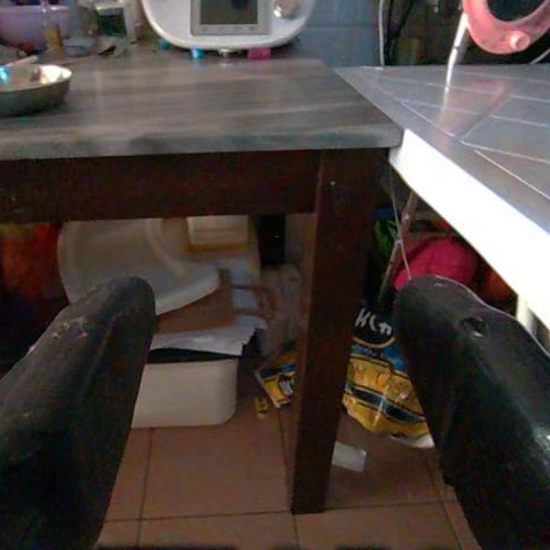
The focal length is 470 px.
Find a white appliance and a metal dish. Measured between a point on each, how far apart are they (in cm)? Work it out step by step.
White appliance: at (225, 25), depth: about 69.7 cm
Metal dish: at (8, 91), depth: about 42.9 cm
Offset across the image: about 27.9 cm
Depth offset = 69.7 - 42.9 = 26.8 cm
Distance = sqrt(offset across the image^2 + depth offset^2) = sqrt(27.9^2 + 26.8^2) = 38.7 cm
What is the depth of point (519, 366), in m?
0.064
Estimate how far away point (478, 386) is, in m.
0.067
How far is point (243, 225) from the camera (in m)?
0.985
